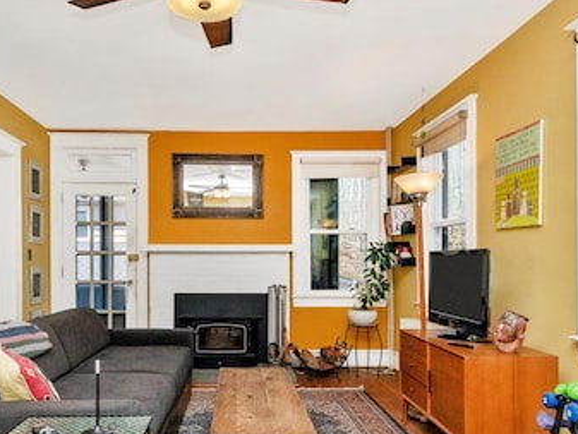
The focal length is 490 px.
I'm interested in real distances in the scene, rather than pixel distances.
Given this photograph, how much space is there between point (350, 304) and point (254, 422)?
3.39 meters

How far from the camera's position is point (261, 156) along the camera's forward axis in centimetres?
548

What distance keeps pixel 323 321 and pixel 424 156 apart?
2011 millimetres

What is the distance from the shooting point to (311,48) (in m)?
3.45

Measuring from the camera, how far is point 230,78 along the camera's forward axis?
394cm

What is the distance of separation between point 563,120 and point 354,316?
2856 millimetres

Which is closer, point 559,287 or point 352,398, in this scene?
point 559,287

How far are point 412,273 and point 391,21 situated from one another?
2.53 m

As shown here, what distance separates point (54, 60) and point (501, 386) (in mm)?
3518

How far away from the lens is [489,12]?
10.2ft

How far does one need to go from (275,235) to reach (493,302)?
2.53 m

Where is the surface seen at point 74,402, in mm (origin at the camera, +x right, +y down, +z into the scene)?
(-847, 730, 1799)

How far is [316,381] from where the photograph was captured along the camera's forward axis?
4.66 meters

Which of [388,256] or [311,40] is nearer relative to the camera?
[311,40]

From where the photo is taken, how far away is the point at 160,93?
423 cm

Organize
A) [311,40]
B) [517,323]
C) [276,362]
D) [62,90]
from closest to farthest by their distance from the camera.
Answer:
[517,323] → [311,40] → [62,90] → [276,362]

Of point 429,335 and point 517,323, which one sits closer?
point 517,323

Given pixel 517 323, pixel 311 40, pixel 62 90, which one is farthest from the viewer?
pixel 62 90

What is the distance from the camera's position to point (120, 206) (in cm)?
526

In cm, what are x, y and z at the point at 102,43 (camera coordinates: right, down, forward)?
(-124, -113, 322)

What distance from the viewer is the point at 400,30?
3258 mm

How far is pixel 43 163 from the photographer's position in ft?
16.5

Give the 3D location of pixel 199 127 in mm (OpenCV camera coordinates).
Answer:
(-983, -936, 5299)
